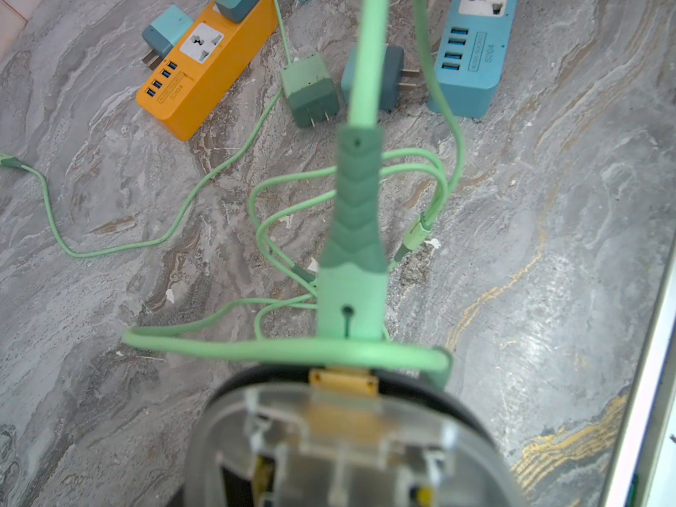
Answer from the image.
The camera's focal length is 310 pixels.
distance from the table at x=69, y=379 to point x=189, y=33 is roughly 0.307 meters
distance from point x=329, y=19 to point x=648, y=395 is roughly 0.375 meters
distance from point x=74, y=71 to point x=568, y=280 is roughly 0.520 meters
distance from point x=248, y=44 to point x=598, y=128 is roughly 0.306 meters
